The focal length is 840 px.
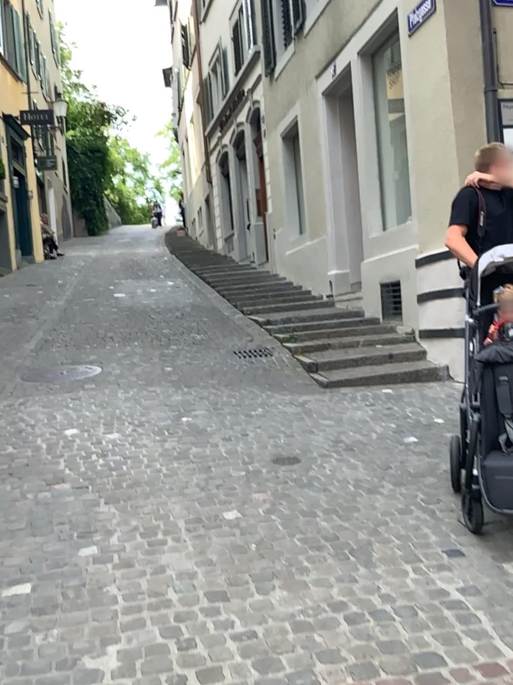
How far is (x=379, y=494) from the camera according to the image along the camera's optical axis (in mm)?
4221

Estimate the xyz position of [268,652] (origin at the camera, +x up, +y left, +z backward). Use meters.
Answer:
(-1.01, -0.04, -2.78)

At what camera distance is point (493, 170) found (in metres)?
4.83

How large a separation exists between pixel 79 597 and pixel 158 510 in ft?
3.06

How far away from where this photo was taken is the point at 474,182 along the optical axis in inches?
188

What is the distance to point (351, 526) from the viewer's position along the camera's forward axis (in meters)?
3.82

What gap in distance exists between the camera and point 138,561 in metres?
3.52

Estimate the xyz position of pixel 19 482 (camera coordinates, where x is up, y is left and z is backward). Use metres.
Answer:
(-0.77, 1.31, -4.67)

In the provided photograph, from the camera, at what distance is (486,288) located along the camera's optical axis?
4262mm

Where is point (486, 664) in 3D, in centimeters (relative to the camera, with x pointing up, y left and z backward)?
(-101, -72, -266)

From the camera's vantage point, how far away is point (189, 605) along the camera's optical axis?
10.2ft

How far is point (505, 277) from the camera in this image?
4.25 meters

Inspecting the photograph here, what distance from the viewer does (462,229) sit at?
479 centimetres
